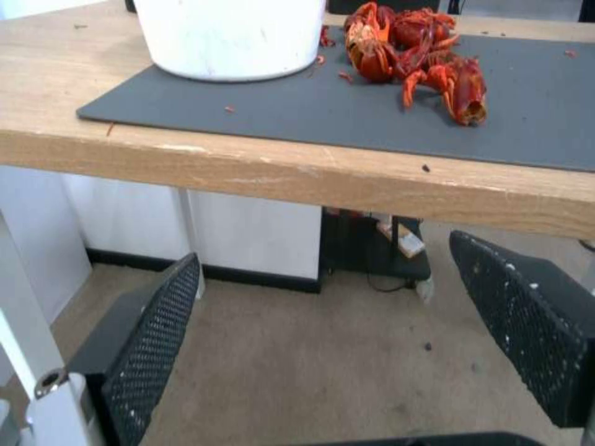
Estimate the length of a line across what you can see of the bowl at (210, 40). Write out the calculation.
Physical size ≈ 17.2 cm
Edge pixels: (145, 40), (318, 40)
Size in the image = 318 − 145 = 173 px
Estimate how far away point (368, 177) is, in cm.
18.4
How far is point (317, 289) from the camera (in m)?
1.168
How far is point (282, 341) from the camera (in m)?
1.036
